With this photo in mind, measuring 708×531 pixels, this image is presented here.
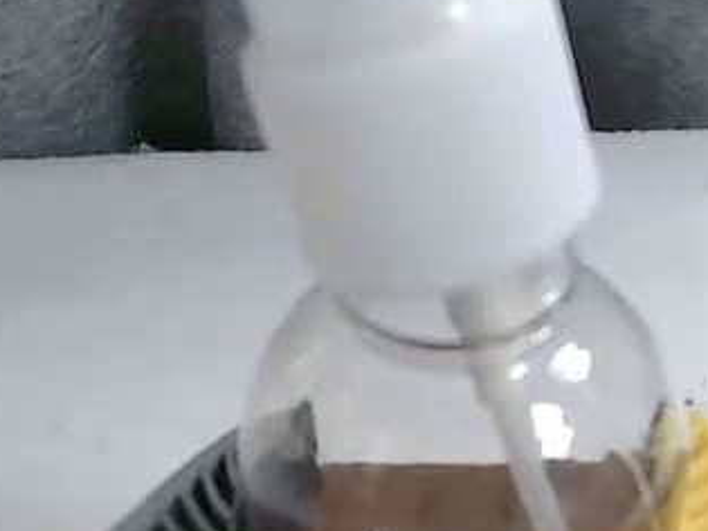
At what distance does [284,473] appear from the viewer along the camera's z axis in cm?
9.8

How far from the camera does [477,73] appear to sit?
0.262ft

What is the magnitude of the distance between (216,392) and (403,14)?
0.160 metres

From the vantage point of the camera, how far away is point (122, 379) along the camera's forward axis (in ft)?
0.751

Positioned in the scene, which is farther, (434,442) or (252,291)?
(252,291)

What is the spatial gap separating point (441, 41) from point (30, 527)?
0.153 meters

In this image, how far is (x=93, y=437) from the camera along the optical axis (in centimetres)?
21.6

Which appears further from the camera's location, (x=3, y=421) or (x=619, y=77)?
(x=619, y=77)

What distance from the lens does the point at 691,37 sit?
30.5 cm

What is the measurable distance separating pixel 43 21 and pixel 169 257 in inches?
3.00

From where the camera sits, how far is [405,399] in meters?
0.090

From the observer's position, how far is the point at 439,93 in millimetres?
80

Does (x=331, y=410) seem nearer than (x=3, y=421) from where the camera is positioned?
Yes

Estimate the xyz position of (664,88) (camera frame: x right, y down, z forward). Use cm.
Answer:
(9.9, -5.7, 32.0)

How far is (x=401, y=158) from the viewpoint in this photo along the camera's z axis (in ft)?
0.263

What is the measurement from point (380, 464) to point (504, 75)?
1.40 inches

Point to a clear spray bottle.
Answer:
[457, 478]

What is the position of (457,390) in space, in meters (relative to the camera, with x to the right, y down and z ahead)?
(0.009, 0.011, 0.089)
